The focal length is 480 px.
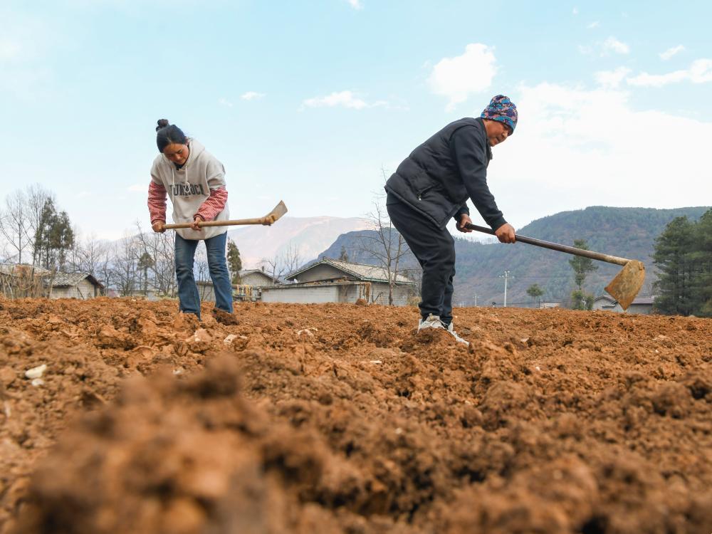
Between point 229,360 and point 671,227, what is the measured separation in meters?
44.1

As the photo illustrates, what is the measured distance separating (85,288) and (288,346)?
151 feet

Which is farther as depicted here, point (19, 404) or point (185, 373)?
point (185, 373)

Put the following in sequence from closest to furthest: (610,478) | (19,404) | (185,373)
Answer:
(610,478) < (19,404) < (185,373)

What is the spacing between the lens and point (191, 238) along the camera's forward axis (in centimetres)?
454

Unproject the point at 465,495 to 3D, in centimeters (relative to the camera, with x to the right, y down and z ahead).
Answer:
(23, 48, 101)

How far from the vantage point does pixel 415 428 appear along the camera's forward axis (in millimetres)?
1381

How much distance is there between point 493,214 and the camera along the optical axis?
12.4 ft

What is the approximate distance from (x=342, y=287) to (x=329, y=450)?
1222 inches

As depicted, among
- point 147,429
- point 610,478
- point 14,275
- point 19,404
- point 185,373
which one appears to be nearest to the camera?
point 147,429

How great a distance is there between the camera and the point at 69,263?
4897cm

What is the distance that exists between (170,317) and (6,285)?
13.4m

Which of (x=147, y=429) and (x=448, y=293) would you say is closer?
(x=147, y=429)

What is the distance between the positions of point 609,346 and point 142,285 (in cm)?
5541

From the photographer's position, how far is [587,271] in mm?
60812

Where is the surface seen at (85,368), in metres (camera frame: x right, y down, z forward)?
(-1.03, 0.39, 1.85)

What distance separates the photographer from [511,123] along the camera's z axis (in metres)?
3.87

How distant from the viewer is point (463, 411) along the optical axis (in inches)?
66.1

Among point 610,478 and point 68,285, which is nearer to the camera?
point 610,478

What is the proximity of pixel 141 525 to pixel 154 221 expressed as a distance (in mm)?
4540

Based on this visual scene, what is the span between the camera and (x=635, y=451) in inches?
51.1

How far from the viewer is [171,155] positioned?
421 centimetres

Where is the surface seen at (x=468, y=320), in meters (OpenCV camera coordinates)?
(1.40, 0.67, 6.02)
